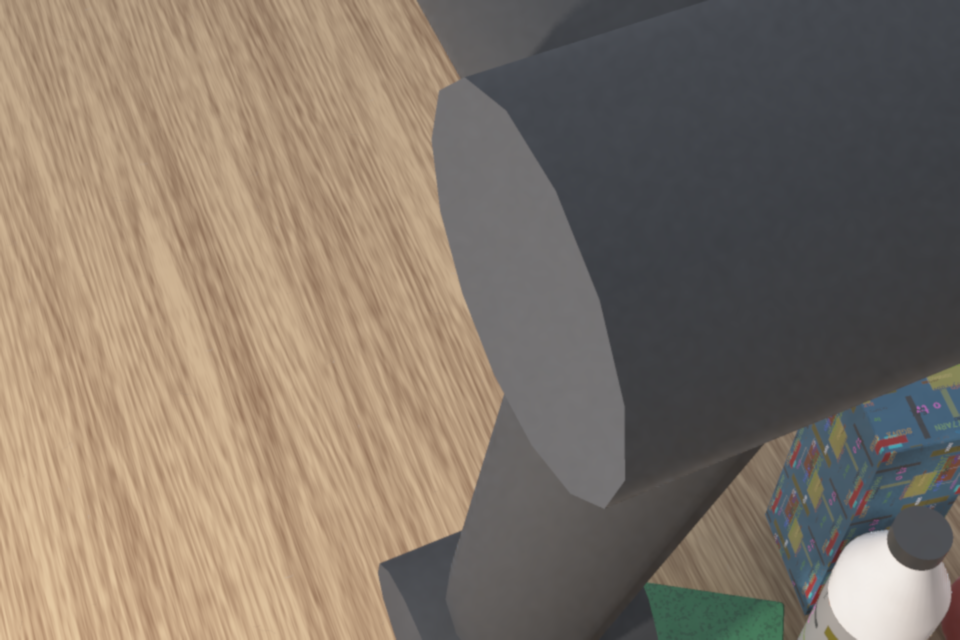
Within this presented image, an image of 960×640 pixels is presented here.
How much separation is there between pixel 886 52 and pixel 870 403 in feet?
1.616

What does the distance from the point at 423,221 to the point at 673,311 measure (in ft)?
2.698

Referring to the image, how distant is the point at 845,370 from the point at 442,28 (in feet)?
0.486

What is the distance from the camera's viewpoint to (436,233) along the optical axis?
1.071 m

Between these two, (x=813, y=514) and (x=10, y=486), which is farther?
(x=10, y=486)

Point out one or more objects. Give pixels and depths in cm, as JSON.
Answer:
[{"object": "bottle", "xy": [887, 583], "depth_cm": 73.3}]

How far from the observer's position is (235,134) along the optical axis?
112.6cm

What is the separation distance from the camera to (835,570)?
2.527ft

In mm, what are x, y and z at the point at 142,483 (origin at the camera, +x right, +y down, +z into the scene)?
(-225, 109, 947)

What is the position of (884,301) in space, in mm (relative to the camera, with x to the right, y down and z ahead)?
(79, -4, 278)

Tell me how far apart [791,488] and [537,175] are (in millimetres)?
652

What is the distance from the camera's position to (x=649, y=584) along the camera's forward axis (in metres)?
0.875

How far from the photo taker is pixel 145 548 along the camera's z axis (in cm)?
92.0

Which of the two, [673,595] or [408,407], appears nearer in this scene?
[673,595]

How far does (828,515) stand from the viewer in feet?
2.704

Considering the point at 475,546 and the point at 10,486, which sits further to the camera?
the point at 10,486

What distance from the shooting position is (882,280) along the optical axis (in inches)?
10.87

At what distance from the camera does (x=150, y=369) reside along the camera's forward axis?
3.275 ft
